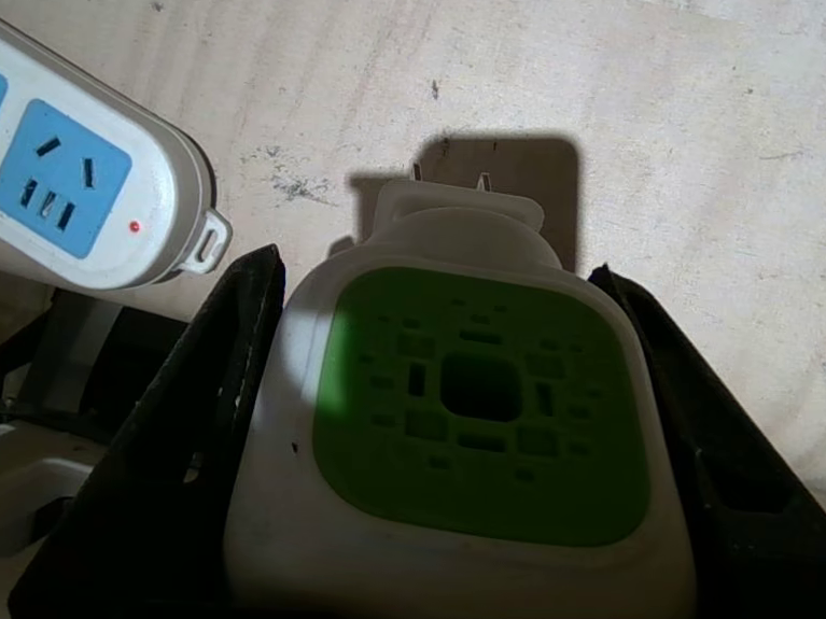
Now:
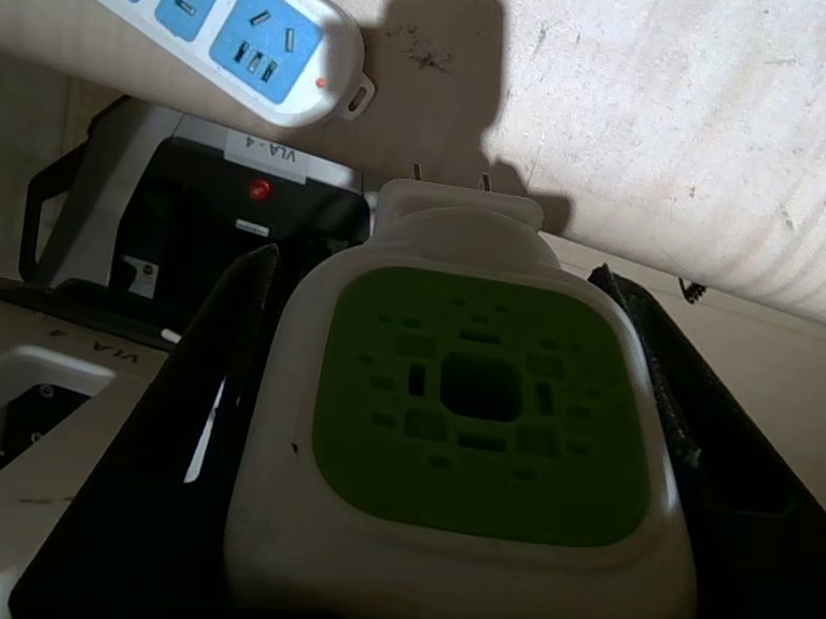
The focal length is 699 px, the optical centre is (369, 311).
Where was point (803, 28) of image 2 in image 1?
[806, 108]
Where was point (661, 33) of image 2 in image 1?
[608, 131]
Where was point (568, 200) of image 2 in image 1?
hidden
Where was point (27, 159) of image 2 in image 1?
[4, 329]
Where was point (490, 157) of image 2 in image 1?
hidden
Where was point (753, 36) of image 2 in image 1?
[736, 124]
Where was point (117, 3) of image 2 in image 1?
out of view
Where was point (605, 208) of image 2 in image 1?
hidden
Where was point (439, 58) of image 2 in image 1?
[313, 185]
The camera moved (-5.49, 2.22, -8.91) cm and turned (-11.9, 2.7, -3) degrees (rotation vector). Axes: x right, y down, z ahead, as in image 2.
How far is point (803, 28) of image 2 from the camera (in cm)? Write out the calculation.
In image 1: (806, 108)
Lens distortion: too large to triangulate
Depth: about 27.7 cm
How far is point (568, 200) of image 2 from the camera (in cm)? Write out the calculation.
In image 1: hidden, so can't triangulate
Depth: about 31.1 cm
